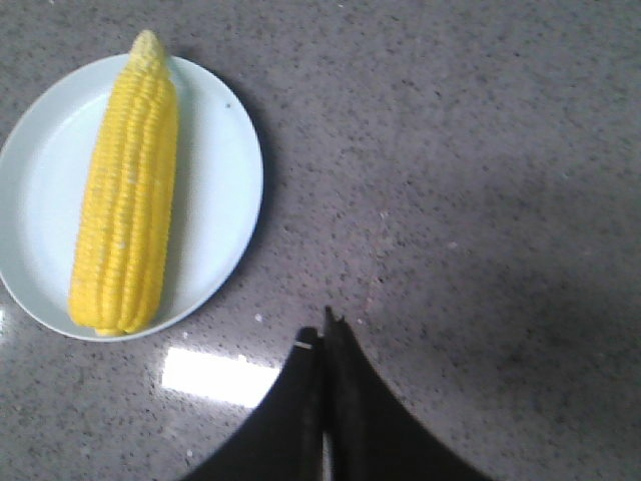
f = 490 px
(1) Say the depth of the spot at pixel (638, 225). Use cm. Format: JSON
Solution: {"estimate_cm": 26.3}
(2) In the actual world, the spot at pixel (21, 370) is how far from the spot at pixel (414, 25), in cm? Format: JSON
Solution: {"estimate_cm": 32.9}
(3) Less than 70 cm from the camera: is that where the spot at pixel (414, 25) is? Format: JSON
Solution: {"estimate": true}
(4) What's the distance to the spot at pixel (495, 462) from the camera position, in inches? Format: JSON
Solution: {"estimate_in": 10.1}
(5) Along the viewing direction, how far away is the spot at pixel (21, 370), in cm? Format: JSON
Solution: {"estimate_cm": 31.6}
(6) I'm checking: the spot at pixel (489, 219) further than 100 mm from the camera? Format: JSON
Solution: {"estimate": true}
